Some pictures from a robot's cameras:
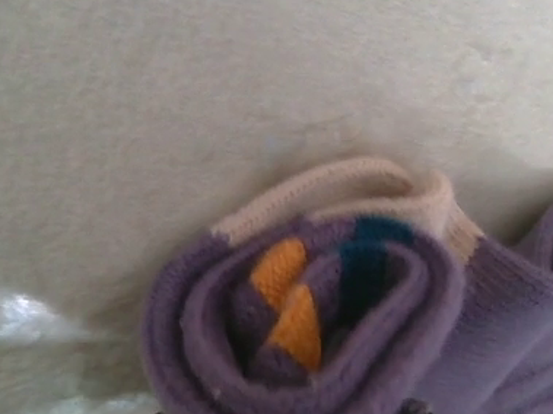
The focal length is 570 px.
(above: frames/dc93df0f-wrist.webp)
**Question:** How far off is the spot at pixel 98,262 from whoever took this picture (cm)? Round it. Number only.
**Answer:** 9

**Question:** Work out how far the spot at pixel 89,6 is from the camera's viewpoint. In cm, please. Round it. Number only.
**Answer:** 7

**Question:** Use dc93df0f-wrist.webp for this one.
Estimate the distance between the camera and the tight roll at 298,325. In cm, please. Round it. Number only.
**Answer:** 8

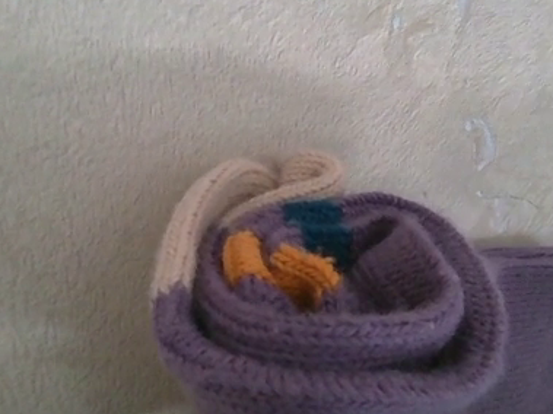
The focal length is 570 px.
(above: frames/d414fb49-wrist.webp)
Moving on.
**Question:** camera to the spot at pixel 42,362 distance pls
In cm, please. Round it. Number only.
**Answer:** 9

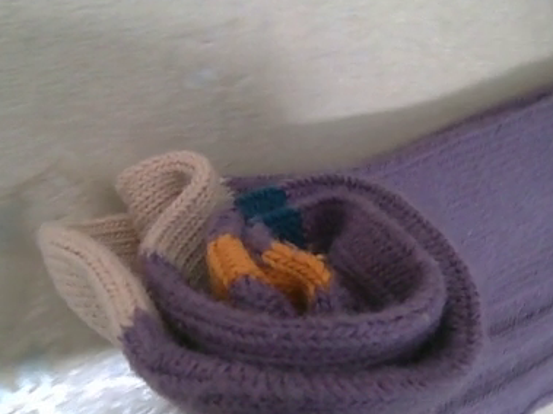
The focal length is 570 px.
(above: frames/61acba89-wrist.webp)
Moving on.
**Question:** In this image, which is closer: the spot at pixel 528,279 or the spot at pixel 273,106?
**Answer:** spot at pixel 273,106

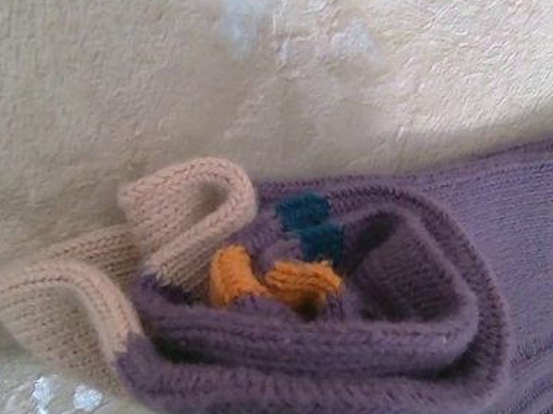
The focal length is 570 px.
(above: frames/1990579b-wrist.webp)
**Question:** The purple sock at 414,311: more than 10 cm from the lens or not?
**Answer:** Nope

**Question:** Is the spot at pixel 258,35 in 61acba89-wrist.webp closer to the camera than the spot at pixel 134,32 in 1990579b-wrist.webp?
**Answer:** Nope

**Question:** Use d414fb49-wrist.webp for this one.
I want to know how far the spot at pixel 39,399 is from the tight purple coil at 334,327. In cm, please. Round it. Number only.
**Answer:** 5

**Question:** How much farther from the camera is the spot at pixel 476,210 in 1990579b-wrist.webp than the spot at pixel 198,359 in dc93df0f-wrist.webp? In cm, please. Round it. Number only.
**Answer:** 4

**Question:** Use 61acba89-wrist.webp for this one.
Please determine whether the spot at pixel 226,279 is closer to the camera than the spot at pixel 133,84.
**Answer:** Yep

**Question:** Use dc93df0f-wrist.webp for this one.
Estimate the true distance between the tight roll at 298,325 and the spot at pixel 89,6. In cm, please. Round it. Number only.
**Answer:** 5

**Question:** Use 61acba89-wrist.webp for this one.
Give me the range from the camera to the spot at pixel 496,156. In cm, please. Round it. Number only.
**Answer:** 12

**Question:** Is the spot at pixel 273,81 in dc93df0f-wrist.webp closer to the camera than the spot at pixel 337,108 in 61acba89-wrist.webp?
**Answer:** Yep

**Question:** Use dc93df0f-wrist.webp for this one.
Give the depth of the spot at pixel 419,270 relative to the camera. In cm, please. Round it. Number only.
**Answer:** 9

